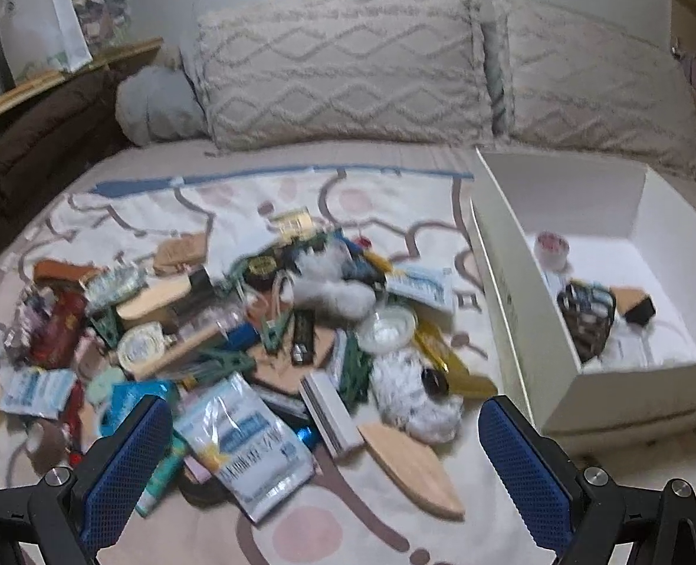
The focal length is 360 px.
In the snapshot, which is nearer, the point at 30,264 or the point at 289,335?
the point at 289,335

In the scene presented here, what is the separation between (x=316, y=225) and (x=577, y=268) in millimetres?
324

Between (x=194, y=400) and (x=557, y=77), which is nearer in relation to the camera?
(x=194, y=400)

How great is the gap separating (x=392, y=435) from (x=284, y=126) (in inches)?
27.45

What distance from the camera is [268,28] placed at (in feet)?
2.156

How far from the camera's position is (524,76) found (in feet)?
2.139

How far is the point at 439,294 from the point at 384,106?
0.538 meters

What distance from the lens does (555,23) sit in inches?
23.35

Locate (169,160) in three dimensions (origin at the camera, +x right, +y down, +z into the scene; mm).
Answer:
(-427, -300, 772)

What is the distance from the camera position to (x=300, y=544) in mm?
191

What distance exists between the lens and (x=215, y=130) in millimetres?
765

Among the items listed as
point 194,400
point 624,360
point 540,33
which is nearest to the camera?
point 194,400

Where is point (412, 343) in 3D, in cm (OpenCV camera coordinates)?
(5.1, 4.8, 28.1)

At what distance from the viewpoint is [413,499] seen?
21.3 centimetres

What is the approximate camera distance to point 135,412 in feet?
0.288

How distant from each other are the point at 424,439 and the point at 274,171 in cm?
44.8

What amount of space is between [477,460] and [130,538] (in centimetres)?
26.4

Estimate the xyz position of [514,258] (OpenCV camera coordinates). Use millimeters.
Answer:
(133, -19, 270)

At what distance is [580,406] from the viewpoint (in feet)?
0.576

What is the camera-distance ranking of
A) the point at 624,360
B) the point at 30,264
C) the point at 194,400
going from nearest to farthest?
1. the point at 194,400
2. the point at 624,360
3. the point at 30,264

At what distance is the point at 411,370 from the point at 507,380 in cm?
8.5

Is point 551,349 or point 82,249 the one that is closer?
point 551,349

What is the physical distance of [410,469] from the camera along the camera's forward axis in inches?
8.60
